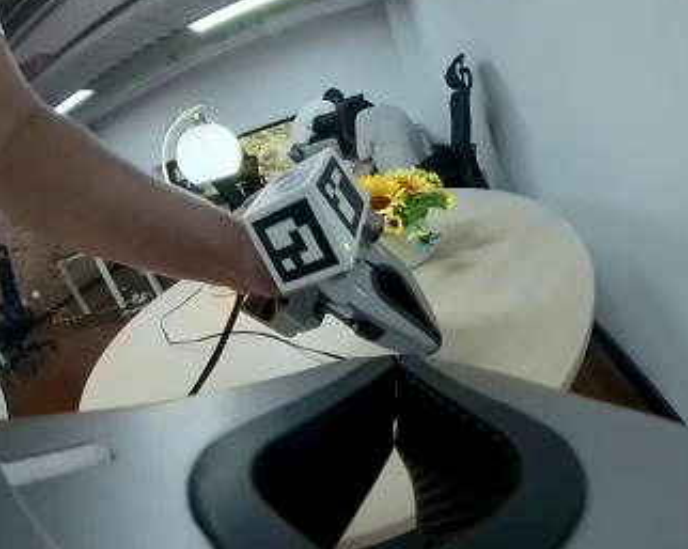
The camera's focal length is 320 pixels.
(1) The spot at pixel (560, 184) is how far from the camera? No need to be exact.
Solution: 89 cm
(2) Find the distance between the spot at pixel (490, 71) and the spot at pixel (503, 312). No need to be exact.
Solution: 132 cm
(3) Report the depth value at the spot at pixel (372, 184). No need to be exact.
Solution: 48 cm
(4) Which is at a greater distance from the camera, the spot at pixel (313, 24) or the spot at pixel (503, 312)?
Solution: The spot at pixel (313, 24)
